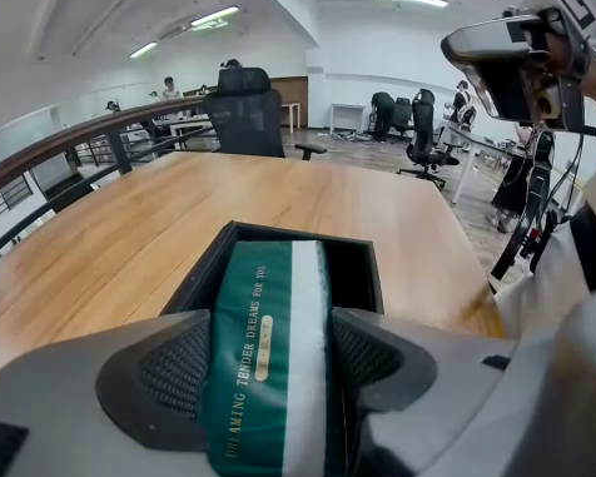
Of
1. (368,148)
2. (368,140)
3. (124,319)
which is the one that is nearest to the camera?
(124,319)

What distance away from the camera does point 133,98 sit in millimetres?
3333

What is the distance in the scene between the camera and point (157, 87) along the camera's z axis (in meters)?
3.603

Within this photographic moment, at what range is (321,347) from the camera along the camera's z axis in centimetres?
8.3

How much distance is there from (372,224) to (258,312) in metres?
0.287

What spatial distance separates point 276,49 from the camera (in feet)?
10.693

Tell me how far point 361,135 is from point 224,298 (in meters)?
4.540

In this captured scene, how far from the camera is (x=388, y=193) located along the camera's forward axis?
0.424 meters

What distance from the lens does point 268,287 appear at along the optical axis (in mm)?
102

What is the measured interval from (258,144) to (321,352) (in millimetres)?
1216

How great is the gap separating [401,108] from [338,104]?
4.518ft

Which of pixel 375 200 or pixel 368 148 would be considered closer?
pixel 375 200

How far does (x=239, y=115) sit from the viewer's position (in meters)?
0.935

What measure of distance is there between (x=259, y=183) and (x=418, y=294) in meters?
0.383

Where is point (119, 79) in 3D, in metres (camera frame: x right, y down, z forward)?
(-4.759, -4.343, 2.684)

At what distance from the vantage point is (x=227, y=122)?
0.920m

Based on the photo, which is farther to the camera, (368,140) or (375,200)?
(368,140)

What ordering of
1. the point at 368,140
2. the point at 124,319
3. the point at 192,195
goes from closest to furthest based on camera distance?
the point at 124,319, the point at 192,195, the point at 368,140

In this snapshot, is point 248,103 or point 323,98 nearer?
point 248,103

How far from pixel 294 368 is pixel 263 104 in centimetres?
127.2

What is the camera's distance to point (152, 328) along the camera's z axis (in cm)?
5.7

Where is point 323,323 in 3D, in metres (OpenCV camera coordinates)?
(0.013, 0.042, 0.090)

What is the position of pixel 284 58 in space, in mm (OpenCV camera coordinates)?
(-162, -4321, 3396)
